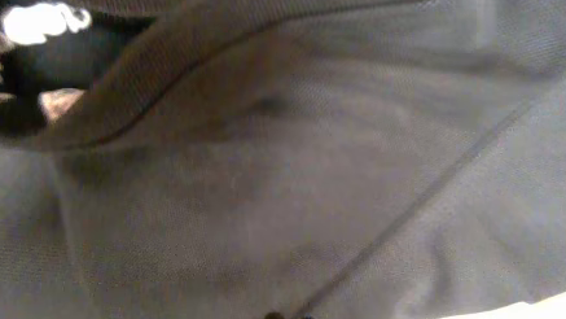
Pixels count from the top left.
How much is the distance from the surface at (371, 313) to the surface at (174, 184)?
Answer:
8.8 cm
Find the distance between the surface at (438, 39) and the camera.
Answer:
13.4 cm
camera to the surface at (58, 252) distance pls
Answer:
14.7 cm
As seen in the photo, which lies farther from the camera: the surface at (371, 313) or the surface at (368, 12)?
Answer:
The surface at (371, 313)
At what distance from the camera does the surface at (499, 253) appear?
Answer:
15.7 cm
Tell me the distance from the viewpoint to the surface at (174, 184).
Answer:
14.0 cm
